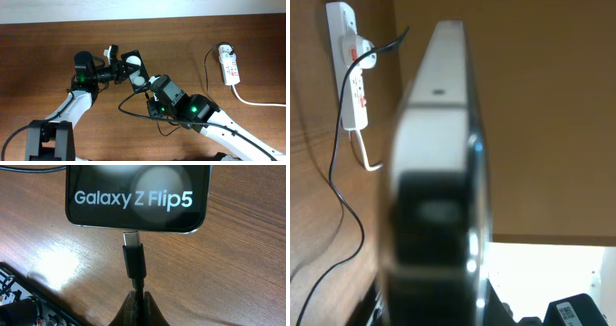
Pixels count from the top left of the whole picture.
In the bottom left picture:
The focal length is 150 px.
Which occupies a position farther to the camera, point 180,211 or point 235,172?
point 235,172

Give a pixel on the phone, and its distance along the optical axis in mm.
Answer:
(135, 196), 67 mm

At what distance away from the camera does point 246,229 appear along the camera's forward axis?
0.245 metres

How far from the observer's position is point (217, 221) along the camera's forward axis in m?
0.259

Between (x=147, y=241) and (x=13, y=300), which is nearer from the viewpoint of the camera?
(x=147, y=241)

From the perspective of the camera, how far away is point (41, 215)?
1.256 ft

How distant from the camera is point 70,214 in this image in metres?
0.075

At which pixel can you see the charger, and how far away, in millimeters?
(133, 259), 83 millimeters

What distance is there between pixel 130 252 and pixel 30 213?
0.444 m

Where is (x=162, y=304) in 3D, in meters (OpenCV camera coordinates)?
(0.041, 0.115, 0.278)

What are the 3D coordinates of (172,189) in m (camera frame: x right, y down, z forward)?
(0.013, -0.024, 0.063)

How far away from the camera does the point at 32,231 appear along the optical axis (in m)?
0.390

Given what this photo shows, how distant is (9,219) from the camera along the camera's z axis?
16.47 inches

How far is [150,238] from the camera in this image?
11.53 inches

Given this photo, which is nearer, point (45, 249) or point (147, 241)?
point (147, 241)

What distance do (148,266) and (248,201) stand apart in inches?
8.32

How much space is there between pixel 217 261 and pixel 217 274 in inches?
0.89

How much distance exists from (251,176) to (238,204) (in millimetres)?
52

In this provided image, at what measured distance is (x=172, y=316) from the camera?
0.272 metres
